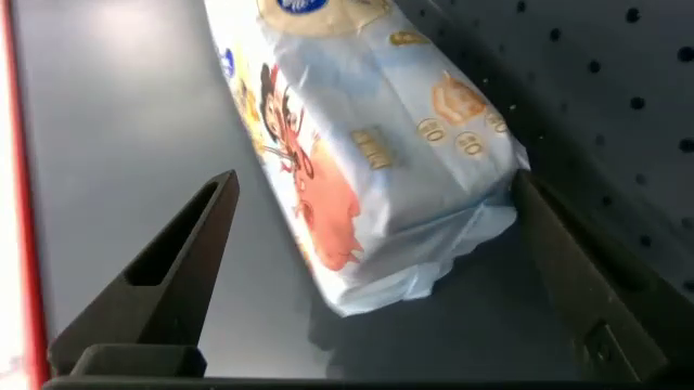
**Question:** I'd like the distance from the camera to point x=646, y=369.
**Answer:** 2.6 in, roughly.

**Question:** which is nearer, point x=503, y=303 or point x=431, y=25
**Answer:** It looks like point x=503, y=303 is nearer.

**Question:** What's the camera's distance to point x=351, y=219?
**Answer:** About 4.6 in from the camera.

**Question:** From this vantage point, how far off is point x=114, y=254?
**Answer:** I'd say 8.3 in.

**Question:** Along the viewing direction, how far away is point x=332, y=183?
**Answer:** It's roughly 4.8 in from the lens.

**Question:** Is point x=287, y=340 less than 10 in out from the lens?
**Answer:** yes

